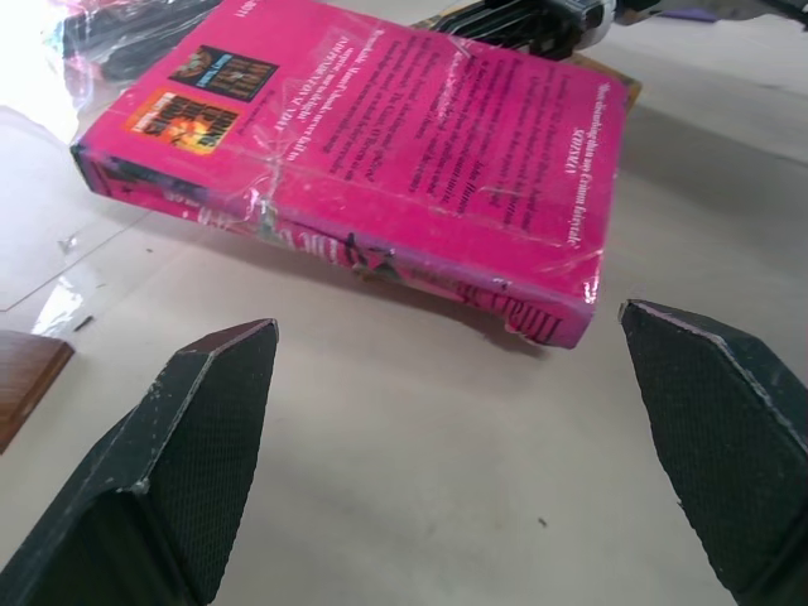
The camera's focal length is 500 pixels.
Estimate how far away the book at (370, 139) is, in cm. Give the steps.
Real size ≈ 18.5 cm
Opposite edges: (153, 65), (606, 221)
Apparent size = √((606 - 153)² + (221 - 65)²) = 479 px
Depth = focal length · real size / apparent size = 500 · 18.5 / 479 = 19.3 cm
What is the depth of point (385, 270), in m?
0.167
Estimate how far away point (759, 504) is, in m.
0.064
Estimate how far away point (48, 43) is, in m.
0.304
